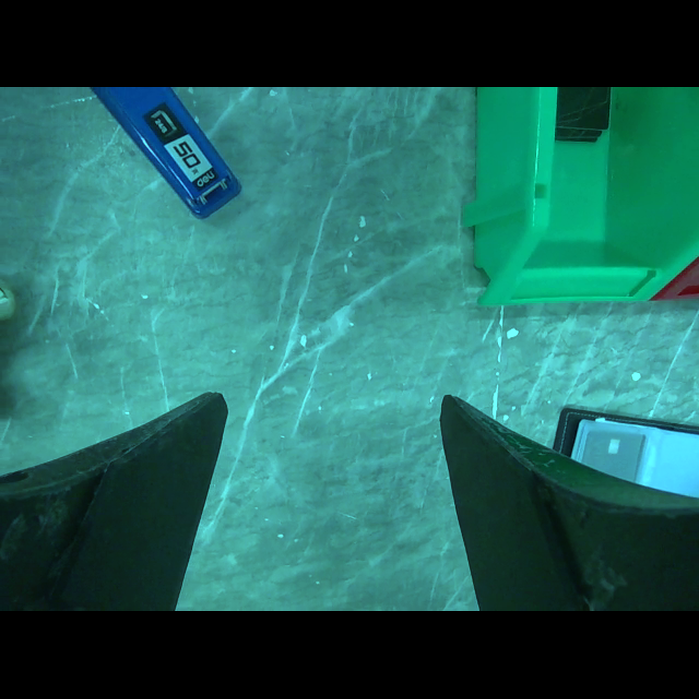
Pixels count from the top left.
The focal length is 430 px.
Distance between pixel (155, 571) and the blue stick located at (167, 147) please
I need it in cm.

18.8 cm

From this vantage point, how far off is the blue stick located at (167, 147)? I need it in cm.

20.6 cm

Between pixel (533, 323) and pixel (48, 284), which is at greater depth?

pixel (533, 323)

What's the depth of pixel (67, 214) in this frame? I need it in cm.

23.5 cm

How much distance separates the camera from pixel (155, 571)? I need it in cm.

10.5 cm

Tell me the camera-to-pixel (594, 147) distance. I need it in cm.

29.0 cm

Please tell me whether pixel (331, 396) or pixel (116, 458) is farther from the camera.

pixel (331, 396)

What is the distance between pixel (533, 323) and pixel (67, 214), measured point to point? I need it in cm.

29.8 cm

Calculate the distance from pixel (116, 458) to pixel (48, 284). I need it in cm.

20.0 cm

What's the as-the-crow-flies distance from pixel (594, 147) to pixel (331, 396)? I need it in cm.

24.7 cm

